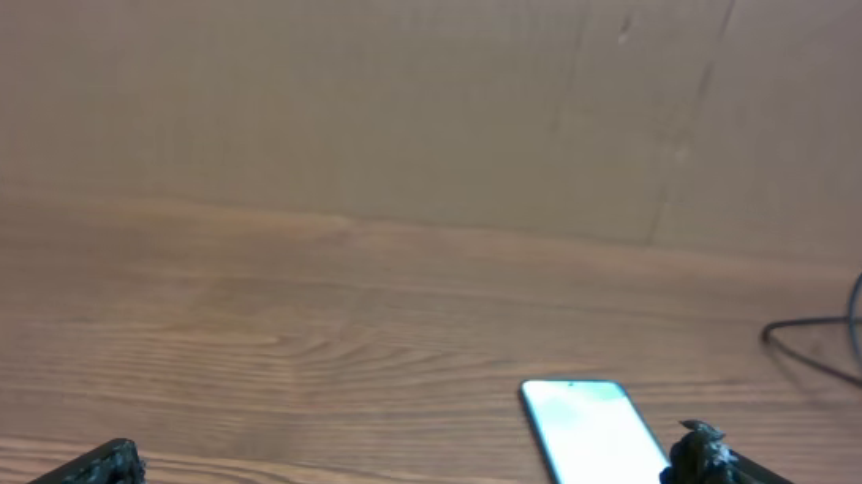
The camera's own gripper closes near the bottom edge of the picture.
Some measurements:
### Is the phone to the gripper's left or to its right?
Right

### At what distance from the camera does the phone appear?
Around 312 millimetres

